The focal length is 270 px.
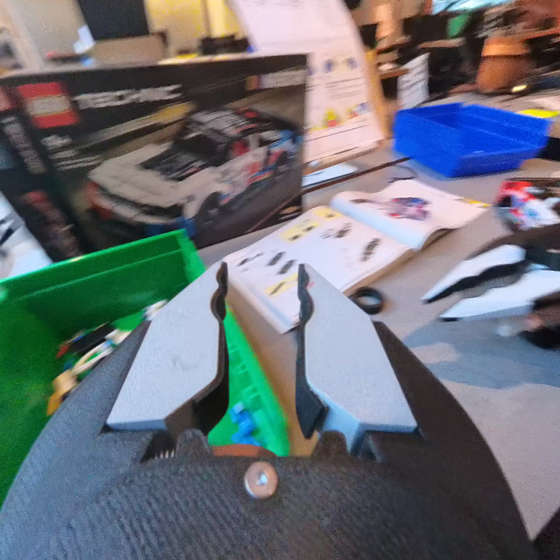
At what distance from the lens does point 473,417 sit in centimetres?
26.2

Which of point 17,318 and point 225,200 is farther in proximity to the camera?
point 225,200

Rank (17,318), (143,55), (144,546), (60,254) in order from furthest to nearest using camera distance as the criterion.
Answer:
1. (143,55)
2. (60,254)
3. (17,318)
4. (144,546)

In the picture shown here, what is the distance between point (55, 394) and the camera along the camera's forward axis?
275 mm

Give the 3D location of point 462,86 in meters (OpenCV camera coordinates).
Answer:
(1.897, -2.011, 3.055)

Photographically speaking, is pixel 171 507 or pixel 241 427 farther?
pixel 241 427

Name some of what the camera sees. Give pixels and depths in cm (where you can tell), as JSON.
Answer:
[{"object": "tall Lego box", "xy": [151, 149], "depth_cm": 37.3}, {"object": "green bin", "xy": [56, 317], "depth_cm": 32.4}, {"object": "partly built car", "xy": [527, 206], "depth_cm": 48.4}, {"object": "blue bin", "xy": [465, 136]}]

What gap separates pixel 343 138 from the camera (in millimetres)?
648

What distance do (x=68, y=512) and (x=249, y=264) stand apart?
0.408m

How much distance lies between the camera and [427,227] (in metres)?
0.455

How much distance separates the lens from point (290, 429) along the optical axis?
0.255m

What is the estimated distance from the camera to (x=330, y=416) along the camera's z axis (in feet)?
0.219

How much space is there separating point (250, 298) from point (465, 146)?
85.9 centimetres

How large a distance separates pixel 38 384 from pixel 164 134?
1.118 ft

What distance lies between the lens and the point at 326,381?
0.238ft

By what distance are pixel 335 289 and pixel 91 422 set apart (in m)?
0.089

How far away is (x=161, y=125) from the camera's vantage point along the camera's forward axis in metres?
0.364

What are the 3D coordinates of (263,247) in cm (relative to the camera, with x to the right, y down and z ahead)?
(-3.0, -5.5, 47.7)
